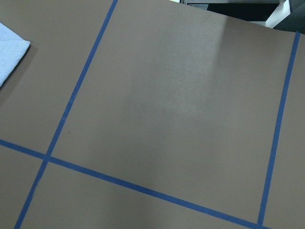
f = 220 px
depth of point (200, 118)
~42.8cm
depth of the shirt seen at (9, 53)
~45.5cm
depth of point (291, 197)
~39.4cm
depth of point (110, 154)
~41.1cm
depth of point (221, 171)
~40.5cm
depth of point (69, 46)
~46.5cm
